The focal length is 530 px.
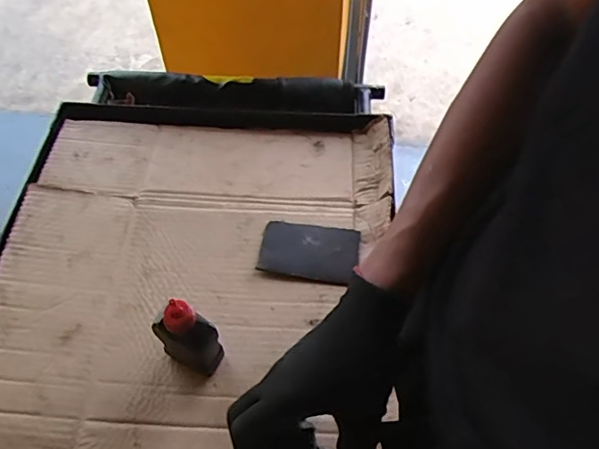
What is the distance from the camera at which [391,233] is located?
408mm

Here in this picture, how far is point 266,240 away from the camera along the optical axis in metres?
0.619

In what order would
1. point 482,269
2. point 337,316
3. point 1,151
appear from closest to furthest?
1. point 482,269
2. point 337,316
3. point 1,151

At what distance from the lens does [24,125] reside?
1.777 meters

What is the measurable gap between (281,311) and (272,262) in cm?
5.9

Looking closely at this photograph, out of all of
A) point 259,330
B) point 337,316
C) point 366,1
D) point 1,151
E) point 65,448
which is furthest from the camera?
point 1,151

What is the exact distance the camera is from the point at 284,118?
0.716m

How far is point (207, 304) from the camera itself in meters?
0.579

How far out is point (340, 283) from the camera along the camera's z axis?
23.31 inches

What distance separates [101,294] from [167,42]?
614mm

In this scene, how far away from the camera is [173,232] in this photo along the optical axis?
2.047ft

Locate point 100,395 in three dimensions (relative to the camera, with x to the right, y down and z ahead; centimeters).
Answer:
(-19.8, 17.0, 52.4)

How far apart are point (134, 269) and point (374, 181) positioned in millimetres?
309

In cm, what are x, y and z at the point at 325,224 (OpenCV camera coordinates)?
(3.2, -0.1, 63.2)

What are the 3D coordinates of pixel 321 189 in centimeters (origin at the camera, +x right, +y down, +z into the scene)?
(2.8, -4.5, 67.1)

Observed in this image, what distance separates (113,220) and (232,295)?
173 millimetres

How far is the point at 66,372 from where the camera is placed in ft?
1.734

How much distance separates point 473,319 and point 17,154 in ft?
5.736

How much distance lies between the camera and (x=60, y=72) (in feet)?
6.288

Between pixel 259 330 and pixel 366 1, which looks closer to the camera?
pixel 259 330

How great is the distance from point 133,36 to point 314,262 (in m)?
1.807

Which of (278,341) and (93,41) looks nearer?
(278,341)

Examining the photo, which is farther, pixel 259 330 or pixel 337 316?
pixel 259 330
